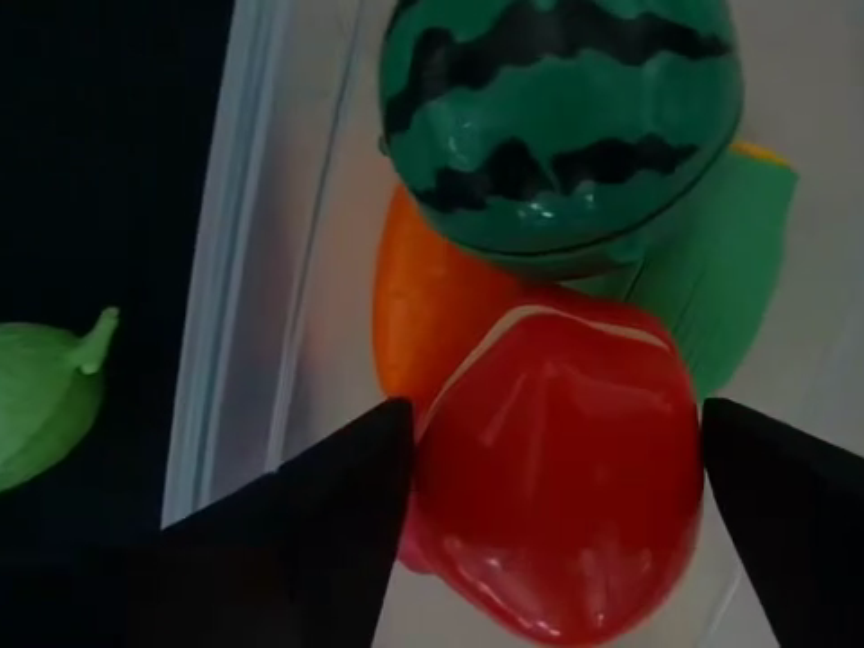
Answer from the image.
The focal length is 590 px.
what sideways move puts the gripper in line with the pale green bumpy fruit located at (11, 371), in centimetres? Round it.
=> 15 centimetres to the left or so.
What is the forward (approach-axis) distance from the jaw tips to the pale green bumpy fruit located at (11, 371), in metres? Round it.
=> The pale green bumpy fruit located at (11, 371): 0.05 metres.
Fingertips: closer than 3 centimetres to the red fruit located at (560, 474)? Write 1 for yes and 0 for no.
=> 1
